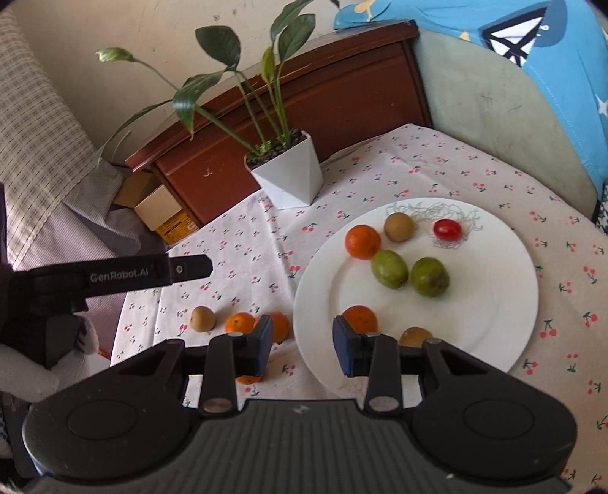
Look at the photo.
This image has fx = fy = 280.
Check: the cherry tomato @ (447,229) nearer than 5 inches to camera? No
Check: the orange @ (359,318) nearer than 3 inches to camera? No
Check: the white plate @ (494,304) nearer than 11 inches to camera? Yes
